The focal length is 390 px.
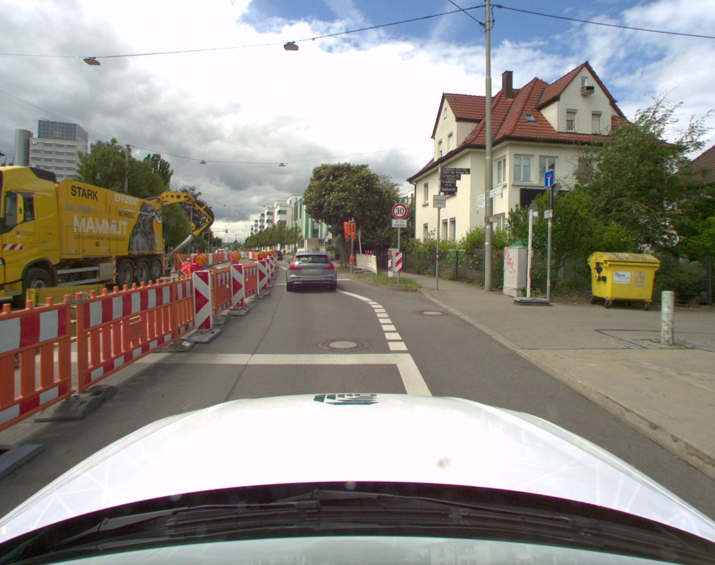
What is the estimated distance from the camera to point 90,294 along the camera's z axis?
12.8 ft

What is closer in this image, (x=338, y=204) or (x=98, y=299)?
(x=98, y=299)

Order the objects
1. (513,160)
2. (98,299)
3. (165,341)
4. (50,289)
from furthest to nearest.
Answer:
(513,160) > (50,289) > (165,341) > (98,299)

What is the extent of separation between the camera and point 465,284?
15.3 metres

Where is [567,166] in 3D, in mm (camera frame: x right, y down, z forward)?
(11568, -6357, 21333)

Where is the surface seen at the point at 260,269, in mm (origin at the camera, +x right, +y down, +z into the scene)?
(-3363, -444, 13233)

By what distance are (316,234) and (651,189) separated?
207 feet

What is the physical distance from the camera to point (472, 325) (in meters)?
7.80

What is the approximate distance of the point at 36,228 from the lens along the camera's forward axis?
32.2 ft

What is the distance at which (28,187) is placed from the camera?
957 centimetres

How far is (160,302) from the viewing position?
5439 mm

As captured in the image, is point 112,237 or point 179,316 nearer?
point 179,316

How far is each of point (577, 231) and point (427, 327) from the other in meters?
6.78

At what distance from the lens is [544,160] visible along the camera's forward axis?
907 inches

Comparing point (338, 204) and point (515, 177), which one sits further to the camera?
point (338, 204)

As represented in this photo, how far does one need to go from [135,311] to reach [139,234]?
1264cm

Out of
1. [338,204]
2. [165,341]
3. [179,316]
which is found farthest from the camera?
[338,204]

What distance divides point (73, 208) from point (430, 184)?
23.0 m

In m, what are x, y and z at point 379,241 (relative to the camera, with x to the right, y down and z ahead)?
(1.87, -3.64, 33.88)

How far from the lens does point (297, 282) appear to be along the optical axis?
519 inches

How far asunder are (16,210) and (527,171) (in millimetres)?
21936

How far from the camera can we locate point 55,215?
10609mm

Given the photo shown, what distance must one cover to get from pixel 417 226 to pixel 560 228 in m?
20.5
